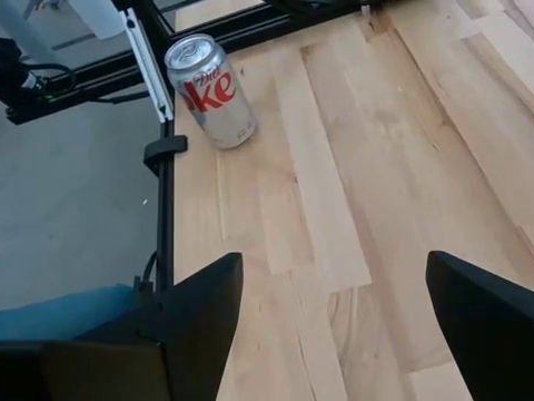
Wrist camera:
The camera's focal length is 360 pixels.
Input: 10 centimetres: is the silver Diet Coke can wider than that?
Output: no
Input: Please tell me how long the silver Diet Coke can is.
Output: 12.7 centimetres
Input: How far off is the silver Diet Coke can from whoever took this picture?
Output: 36.1 centimetres
